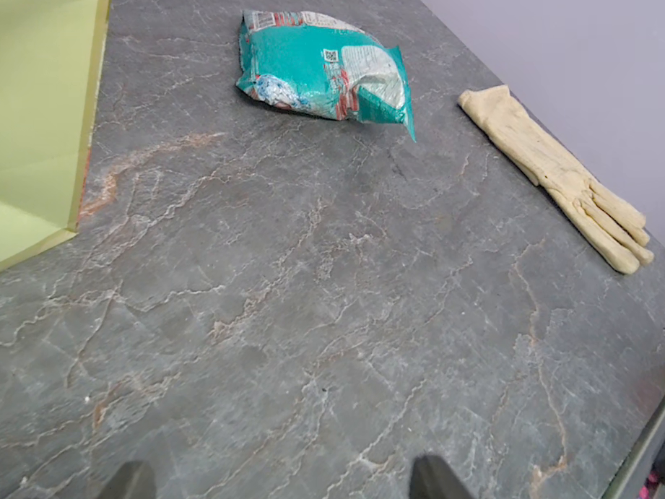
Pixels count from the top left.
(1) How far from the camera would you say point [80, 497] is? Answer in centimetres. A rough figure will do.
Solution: 18 cm.
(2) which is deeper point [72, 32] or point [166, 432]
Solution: Point [166, 432].
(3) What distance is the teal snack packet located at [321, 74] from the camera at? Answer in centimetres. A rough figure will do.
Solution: 38 cm.
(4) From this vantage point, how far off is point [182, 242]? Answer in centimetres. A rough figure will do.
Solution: 26 cm.
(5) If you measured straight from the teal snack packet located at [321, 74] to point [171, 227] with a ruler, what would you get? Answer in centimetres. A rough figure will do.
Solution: 18 cm.
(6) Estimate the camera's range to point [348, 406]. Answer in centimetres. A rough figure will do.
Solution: 26 cm.
